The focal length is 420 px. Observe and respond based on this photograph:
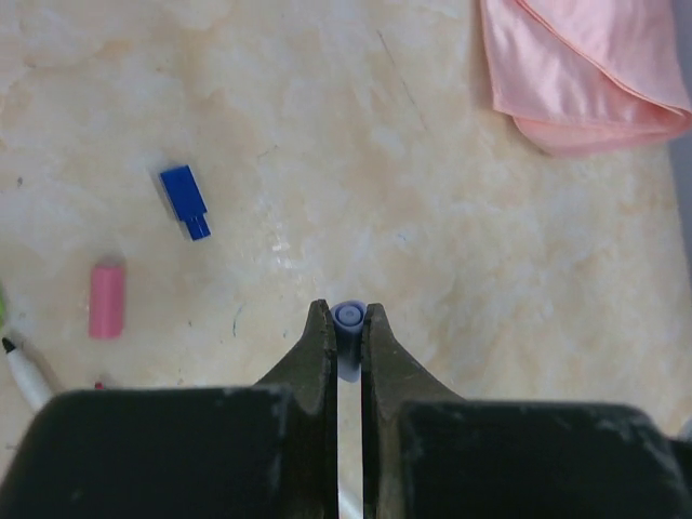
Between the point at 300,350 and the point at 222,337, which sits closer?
the point at 300,350

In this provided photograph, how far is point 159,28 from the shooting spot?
0.612 ft

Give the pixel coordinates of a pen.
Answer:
(350, 510)

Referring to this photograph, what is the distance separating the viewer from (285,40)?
0.702 ft

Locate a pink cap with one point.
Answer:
(106, 300)

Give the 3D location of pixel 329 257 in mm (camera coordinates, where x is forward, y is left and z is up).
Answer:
(236, 13, 1)

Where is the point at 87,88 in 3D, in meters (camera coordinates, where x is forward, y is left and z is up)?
(0.176, 0.112, 0.073)

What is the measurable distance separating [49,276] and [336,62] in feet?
0.568

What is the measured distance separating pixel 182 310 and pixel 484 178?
20.7cm

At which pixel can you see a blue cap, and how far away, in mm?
(185, 199), 189 mm

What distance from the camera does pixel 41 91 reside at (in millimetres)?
169

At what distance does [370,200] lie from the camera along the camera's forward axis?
0.806ft

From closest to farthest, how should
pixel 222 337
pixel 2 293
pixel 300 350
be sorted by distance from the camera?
pixel 300 350, pixel 2 293, pixel 222 337

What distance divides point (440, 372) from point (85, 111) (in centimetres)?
24.5

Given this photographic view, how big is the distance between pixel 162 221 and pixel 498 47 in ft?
0.772

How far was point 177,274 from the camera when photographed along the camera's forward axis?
0.199 meters

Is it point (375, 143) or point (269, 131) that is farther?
point (375, 143)

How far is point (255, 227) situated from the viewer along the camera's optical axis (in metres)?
0.215

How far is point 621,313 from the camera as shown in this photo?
0.380m

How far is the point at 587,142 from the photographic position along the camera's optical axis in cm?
33.1
